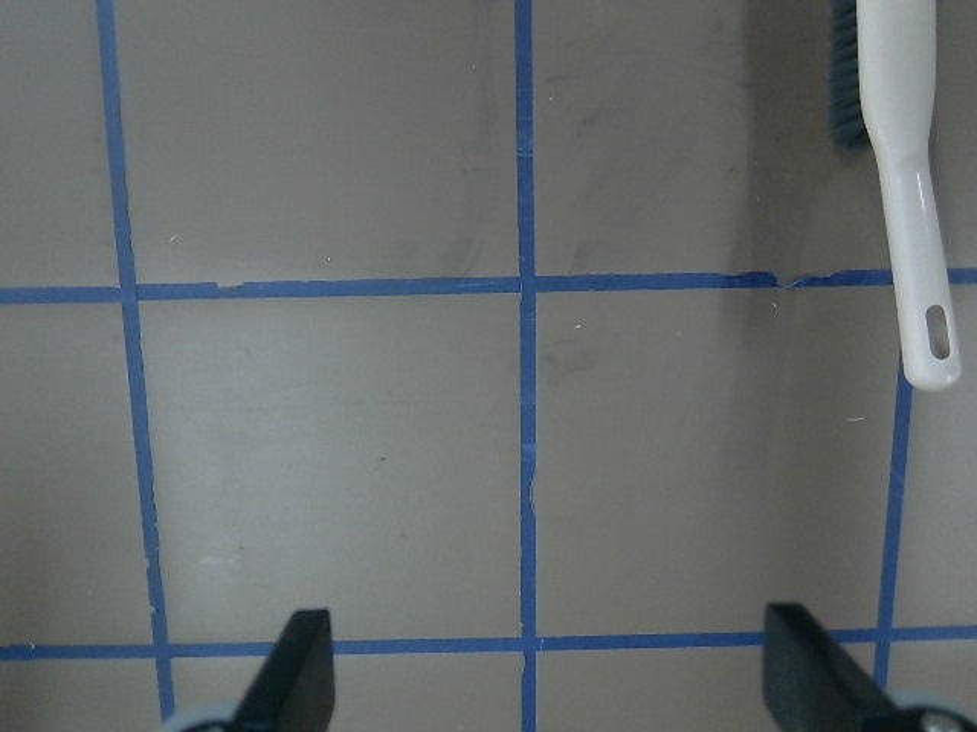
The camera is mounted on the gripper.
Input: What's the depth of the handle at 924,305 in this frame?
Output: Roughly 0.361 m from the viewpoint.
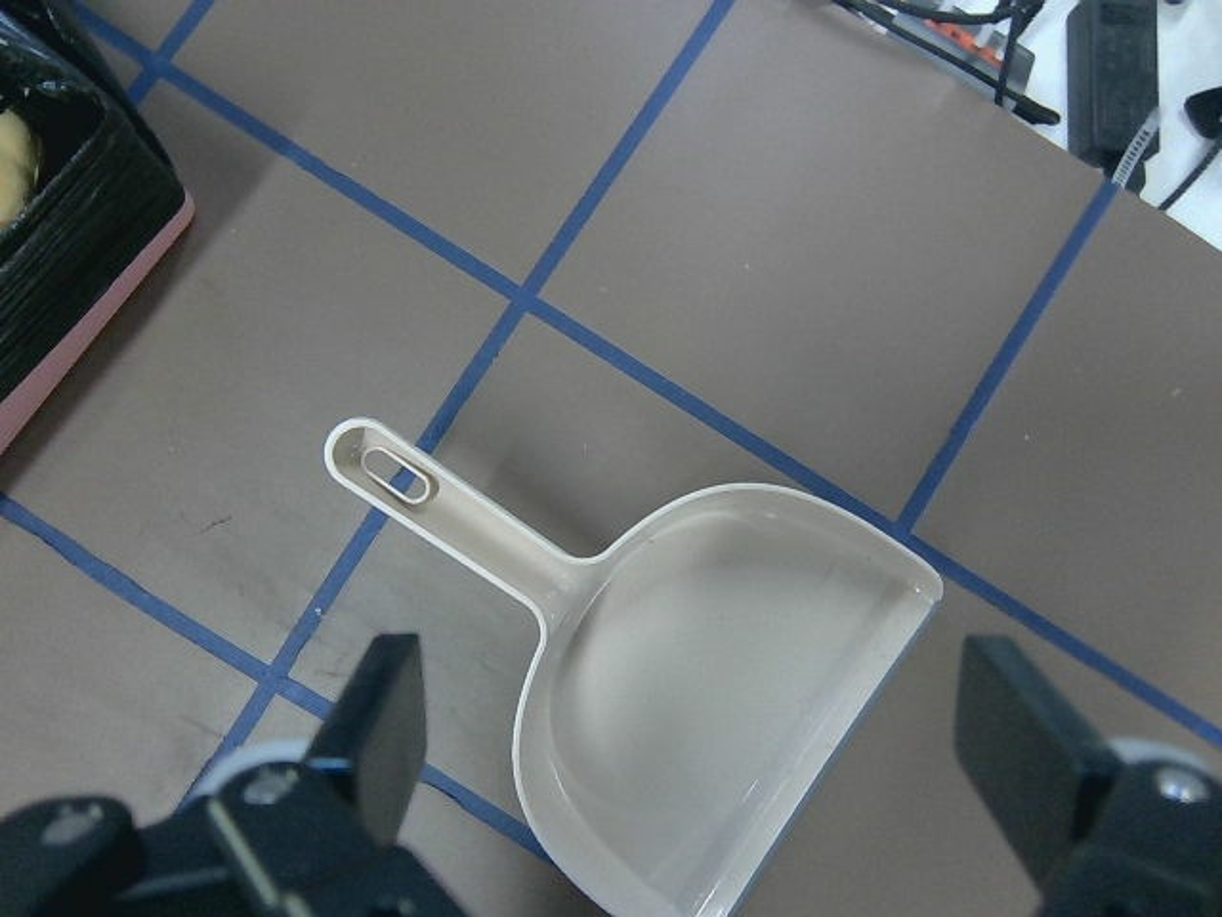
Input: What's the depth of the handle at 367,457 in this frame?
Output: Roughly 0.466 m from the viewpoint.
